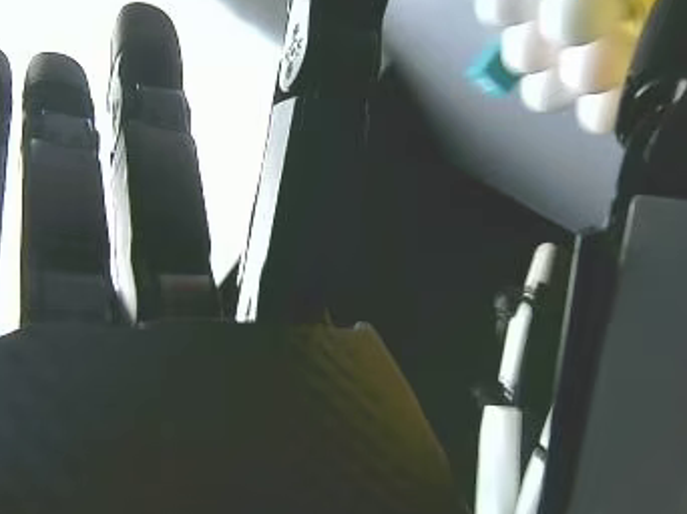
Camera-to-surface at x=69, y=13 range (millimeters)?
488 mm
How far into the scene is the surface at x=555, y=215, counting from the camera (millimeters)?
791 mm
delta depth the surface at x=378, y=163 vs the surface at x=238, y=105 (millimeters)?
243 mm
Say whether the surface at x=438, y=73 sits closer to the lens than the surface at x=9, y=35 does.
no
